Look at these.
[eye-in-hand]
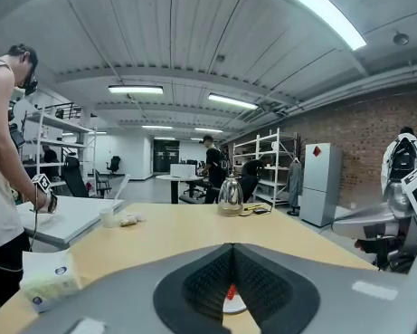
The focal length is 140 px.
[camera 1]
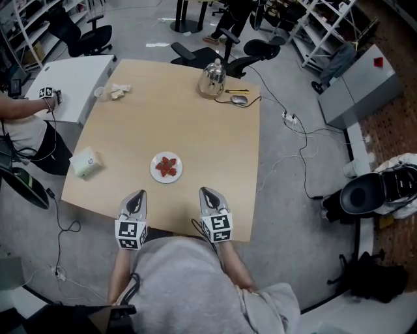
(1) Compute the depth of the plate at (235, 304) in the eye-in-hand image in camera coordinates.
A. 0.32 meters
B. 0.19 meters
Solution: B
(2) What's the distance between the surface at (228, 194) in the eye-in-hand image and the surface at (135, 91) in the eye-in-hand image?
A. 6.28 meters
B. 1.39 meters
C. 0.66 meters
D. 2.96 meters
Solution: D
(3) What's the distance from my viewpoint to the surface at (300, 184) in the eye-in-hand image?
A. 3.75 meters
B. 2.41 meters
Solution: B
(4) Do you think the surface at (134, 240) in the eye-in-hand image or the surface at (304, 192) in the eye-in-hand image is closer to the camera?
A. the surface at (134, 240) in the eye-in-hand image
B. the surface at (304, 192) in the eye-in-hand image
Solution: A
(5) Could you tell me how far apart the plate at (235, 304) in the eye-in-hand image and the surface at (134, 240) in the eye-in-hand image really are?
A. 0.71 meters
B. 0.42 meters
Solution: B
